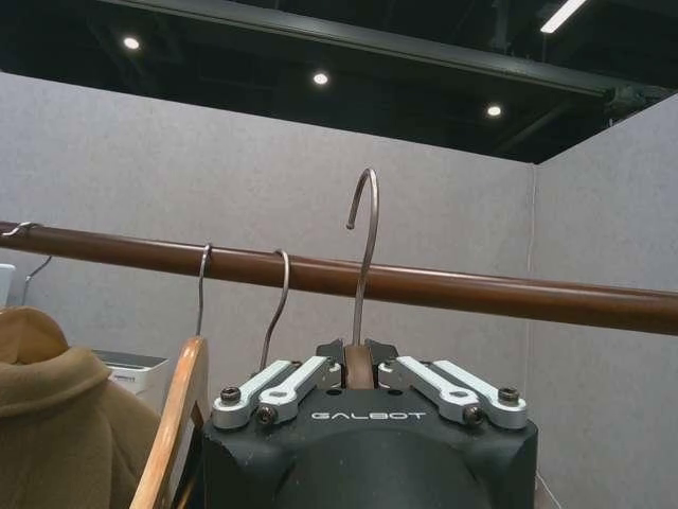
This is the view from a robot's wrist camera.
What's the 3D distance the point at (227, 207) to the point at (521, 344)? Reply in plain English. They're about 1.35 metres apart.
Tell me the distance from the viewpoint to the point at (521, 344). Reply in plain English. About 1.49 metres.
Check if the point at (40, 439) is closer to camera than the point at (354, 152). Yes
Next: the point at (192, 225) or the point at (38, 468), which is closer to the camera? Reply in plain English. The point at (38, 468) is closer.
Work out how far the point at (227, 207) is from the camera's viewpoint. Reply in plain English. The point at (227, 207) sits about 1.90 metres away.
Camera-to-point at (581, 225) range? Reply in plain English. Roughly 1.26 metres from the viewpoint.
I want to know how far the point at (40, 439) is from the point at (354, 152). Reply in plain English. Just about 1.79 metres.
